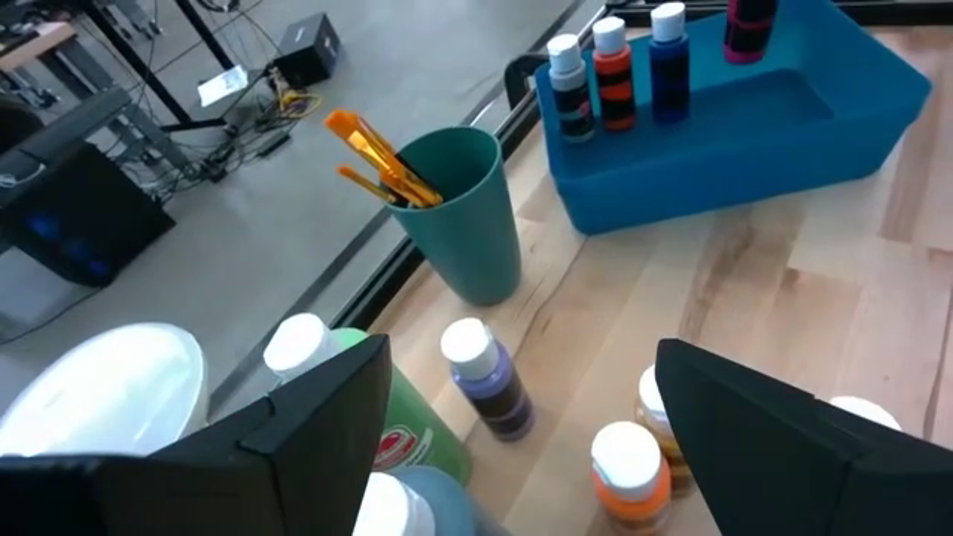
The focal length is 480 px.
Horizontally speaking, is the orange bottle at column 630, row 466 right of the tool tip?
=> yes
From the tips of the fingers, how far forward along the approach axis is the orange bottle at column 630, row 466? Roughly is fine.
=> ~5 centimetres
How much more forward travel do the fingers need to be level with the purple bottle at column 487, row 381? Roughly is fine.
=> ~13 centimetres
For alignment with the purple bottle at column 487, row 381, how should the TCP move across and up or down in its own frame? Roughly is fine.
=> left: 1 centimetre; down: 9 centimetres
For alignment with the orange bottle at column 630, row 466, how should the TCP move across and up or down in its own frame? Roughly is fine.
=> right: 5 centimetres, then down: 8 centimetres
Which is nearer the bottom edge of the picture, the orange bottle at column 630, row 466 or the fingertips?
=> the orange bottle at column 630, row 466
